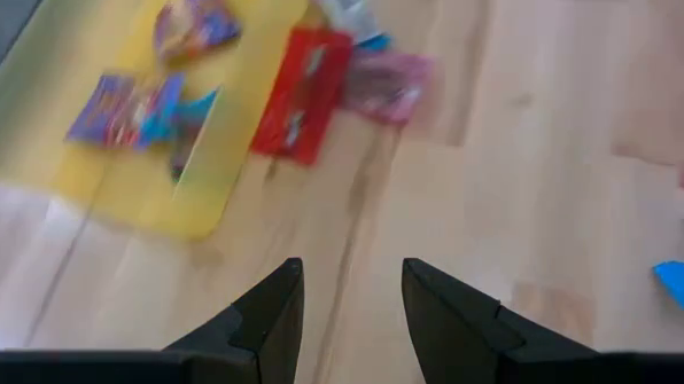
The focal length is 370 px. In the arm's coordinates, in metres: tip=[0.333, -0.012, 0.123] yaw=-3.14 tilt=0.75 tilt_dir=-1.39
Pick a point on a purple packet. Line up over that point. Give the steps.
Purple packet: pixel (197, 25)
Going straight down, the gripper lands at: (372, 317)
Error right in the image ≈ -0.135 m
Error up in the image ≈ 0.240 m
Image right, in the arm's axes = (cos(yaw), sin(yaw)) = (cos(-3.14), sin(-3.14)) = (-1.000, -0.002)
Image up, in the arm's axes = (-sin(yaw), cos(yaw)) = (0.002, -1.000)
Move = error right * image right + error up * image up = -0.135 * (-1.000, -0.002) + 0.240 * (0.002, -1.000) = (0.135, -0.240) m
Target = tip + move = (0.333, -0.012) + (0.135, -0.240) = (0.468, -0.252) m
Distance to move = sqrt(0.135^2 + (-0.240)^2) = 0.275 m
Lined up to begin with (within 0.02 m)? 0.275 >= 0.02, so no
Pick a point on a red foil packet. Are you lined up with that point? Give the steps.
Red foil packet: pixel (308, 88)
Going straight down, the gripper lands at: (372, 317)
Error right in the image ≈ -0.038 m
Error up in the image ≈ 0.162 m
Image right, in the arm's axes = (cos(yaw), sin(yaw)) = (cos(-3.14), sin(-3.14)) = (-1.000, -0.002)
Image up, in the arm's axes = (-sin(yaw), cos(yaw)) = (0.002, -1.000)
Move = error right * image right + error up * image up = -0.038 * (-1.000, -0.002) + 0.162 * (0.002, -1.000) = (0.038, -0.162) m
Target = tip + move = (0.333, -0.012) + (0.038, -0.162) = (0.371, -0.174) m
Distance to move = sqrt(0.038^2 + (-0.162)^2) = 0.166 m
Lined up (within 0.02 m)? 0.166 >= 0.02, so no
